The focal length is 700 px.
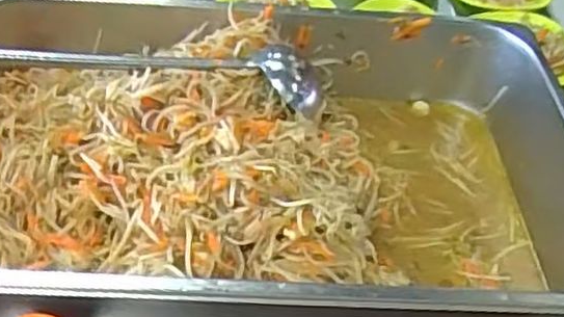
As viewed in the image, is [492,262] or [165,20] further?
[165,20]

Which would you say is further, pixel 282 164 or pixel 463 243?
pixel 463 243

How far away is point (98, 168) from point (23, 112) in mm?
98

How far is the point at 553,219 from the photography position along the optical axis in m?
0.600

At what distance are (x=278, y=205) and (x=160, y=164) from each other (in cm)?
9.7

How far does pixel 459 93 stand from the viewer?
2.305ft

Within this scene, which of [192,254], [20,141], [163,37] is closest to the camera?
[192,254]

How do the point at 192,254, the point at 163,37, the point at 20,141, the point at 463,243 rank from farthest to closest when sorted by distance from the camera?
the point at 163,37 → the point at 463,243 → the point at 20,141 → the point at 192,254

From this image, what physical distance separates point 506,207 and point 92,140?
1.180ft

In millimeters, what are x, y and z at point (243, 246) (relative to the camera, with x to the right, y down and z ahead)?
(-27, 61, 488)

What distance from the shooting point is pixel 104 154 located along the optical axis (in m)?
0.521

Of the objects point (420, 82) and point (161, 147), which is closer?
point (161, 147)

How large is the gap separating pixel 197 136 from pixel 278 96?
3.16 inches

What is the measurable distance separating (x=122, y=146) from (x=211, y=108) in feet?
0.248

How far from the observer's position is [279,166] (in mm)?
520

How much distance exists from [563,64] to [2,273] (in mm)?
605

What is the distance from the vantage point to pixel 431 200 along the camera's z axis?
2.045 feet

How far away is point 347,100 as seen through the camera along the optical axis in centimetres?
70.3

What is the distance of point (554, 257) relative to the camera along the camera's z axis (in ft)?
1.917

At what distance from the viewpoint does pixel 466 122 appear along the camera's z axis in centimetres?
70.4

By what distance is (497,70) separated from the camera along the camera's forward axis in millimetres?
675

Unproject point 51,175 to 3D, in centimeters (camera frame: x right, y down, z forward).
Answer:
(-17.4, 1.2, 52.4)

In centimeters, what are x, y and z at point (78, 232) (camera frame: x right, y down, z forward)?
(-15.0, 5.4, 51.1)
